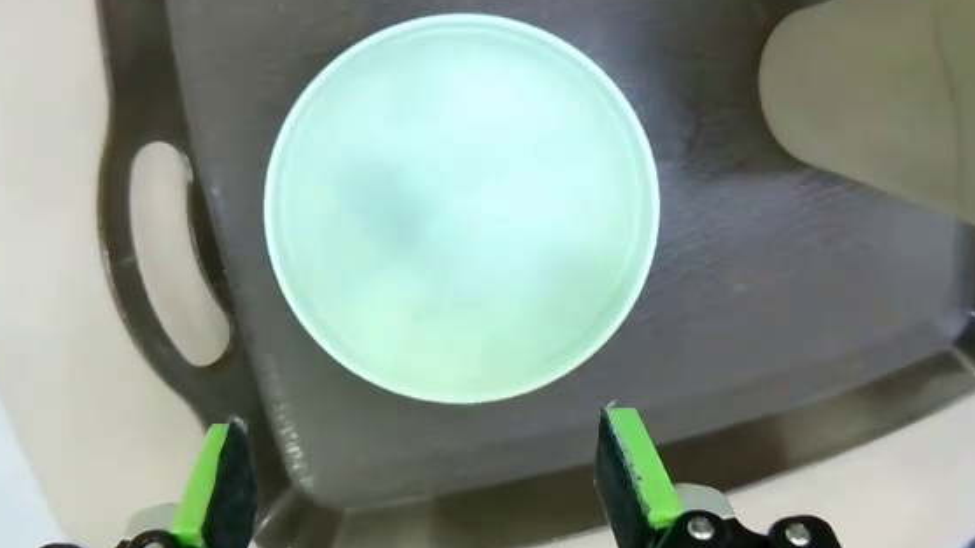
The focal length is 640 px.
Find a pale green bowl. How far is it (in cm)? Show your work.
Position in the image: (464, 196)
Endpoints: (286, 297), (638, 120)
Span in the image = sqrt((638 - 286)^2 + (297 - 120)^2) = 394 px
True span: about 11.5 cm
Distance from the camera = focal length * true span / span in the image = 640 * 11.5 / 394 = 18.7 cm
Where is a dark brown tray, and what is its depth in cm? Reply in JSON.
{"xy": [814, 312], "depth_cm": 25.8}
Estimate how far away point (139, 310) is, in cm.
20.2
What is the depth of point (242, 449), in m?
0.14
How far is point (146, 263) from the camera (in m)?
0.22
